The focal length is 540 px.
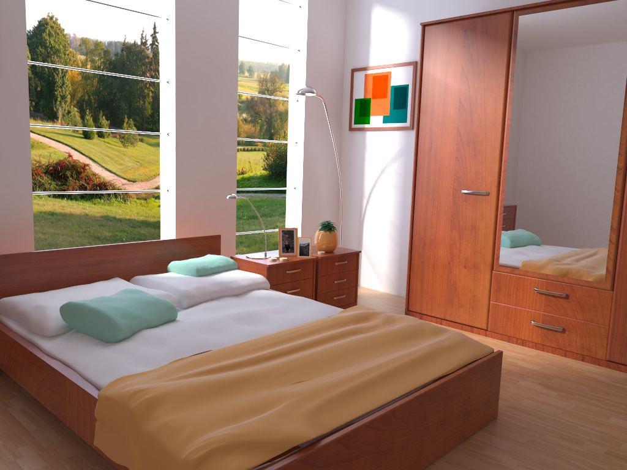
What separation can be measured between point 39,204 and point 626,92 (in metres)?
4.69

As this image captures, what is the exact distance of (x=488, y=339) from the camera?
3.38m

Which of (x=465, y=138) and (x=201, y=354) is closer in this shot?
(x=201, y=354)

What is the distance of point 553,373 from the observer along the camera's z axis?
2.85m

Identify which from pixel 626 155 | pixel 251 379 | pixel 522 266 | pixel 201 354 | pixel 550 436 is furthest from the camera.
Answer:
pixel 522 266

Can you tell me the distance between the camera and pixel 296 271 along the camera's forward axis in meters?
3.50

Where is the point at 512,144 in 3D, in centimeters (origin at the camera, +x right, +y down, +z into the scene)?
(118, -54, 322)

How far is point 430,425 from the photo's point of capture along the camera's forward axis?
1.91m

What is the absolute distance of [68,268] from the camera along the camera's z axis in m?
2.90

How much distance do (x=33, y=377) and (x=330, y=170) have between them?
3045 millimetres

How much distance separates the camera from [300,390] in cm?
175

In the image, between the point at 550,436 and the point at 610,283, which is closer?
the point at 550,436

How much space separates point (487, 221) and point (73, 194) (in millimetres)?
3836

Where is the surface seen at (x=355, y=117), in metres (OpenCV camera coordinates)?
(0.36, -0.99, 4.60)

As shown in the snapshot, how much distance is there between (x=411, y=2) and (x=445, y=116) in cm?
120

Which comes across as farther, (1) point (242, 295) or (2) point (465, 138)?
(2) point (465, 138)

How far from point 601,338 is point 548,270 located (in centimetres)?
45

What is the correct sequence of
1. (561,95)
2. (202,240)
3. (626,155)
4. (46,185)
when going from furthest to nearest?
1. (46,185)
2. (202,240)
3. (561,95)
4. (626,155)

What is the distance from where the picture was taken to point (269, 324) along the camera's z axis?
8.33 ft

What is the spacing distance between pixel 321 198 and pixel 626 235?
241 cm

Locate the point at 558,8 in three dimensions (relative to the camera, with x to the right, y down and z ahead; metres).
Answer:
(1.35, -1.25, 2.99)

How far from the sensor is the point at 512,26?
318 cm

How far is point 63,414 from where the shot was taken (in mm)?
1968
